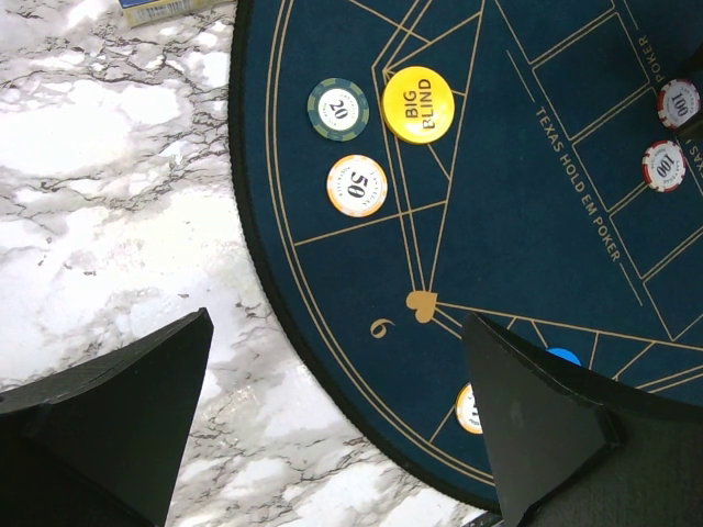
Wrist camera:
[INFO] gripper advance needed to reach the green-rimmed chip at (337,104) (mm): 176
